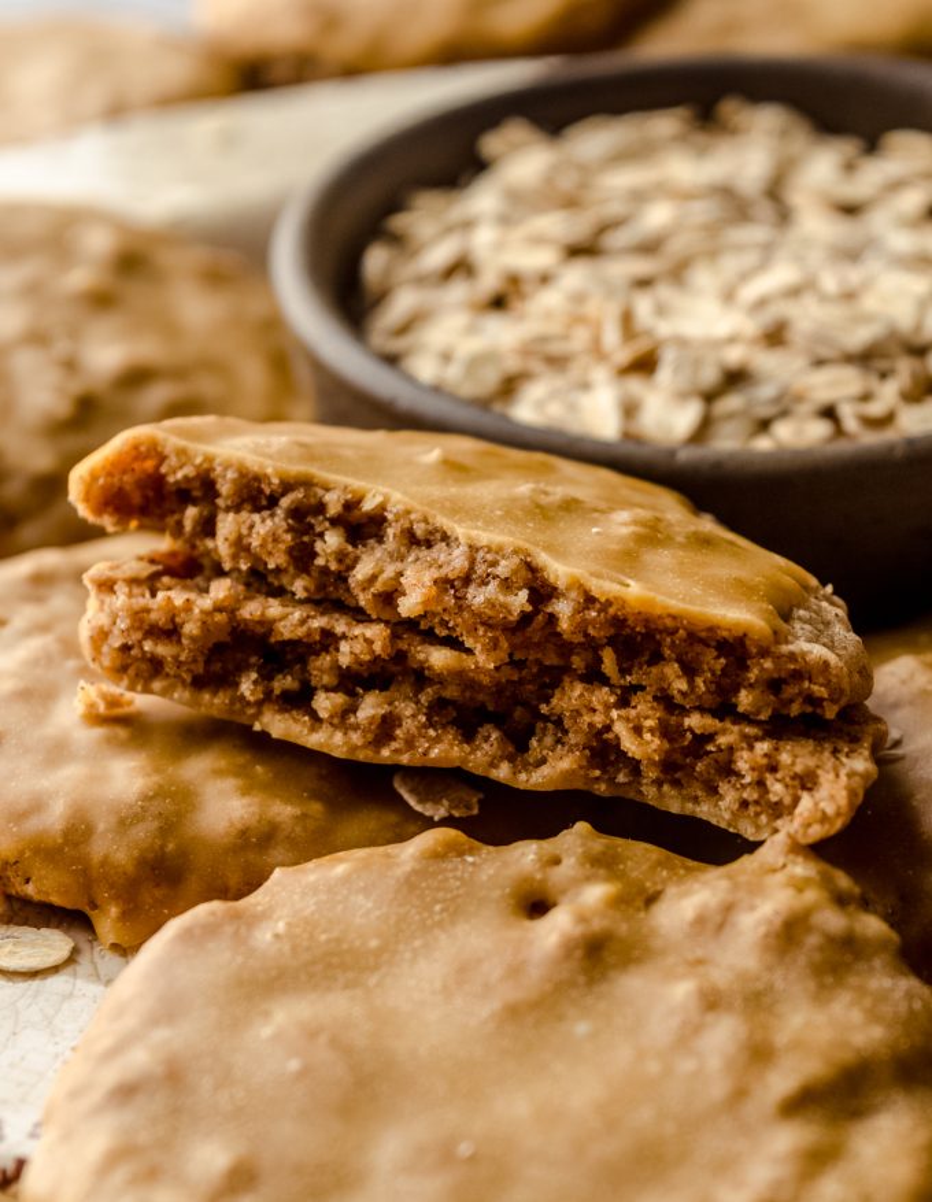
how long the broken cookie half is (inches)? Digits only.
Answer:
2.9
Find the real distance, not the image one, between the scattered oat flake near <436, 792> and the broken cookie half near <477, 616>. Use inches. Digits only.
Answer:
0.7
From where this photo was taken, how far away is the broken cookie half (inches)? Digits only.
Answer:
7.4
